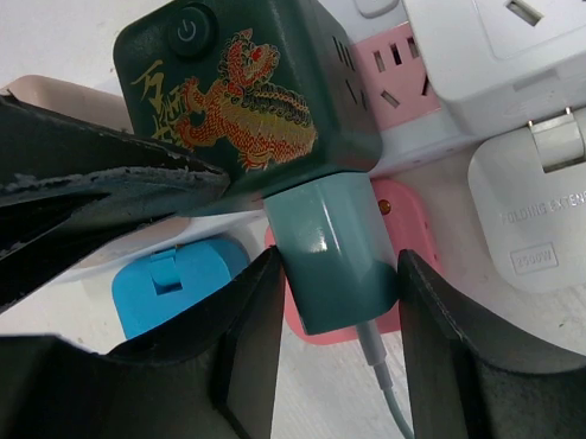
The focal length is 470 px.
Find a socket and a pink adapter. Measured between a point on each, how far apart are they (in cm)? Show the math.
Socket: at (388, 59), depth ≈ 16.4 cm
Pink adapter: at (401, 208), depth ≈ 17.1 cm
Gap across the image ≈ 5.2 cm
Depth gap = 17.1 - 16.4 = 0.7 cm
Straight-line distance = sqrt(gap across the image^2 + depth gap^2) = sqrt(5.2^2 + 0.7^2) = 5.2 cm
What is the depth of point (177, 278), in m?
0.207
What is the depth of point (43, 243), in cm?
9.0
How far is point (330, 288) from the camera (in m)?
0.122
